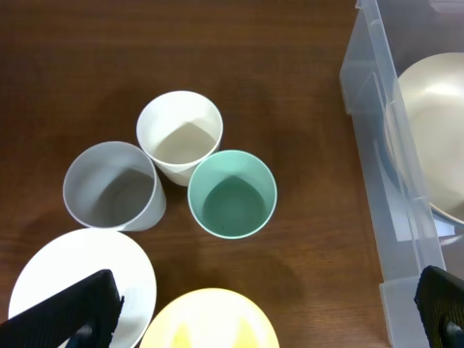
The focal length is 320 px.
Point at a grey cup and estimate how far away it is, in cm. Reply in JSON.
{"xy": [112, 189], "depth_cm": 32.3}
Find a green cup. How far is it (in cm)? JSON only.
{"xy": [233, 188], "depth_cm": 34.3}
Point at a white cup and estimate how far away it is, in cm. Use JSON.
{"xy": [179, 121], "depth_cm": 33.1}
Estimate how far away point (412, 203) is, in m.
0.233
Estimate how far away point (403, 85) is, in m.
0.357
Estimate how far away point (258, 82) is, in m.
0.407
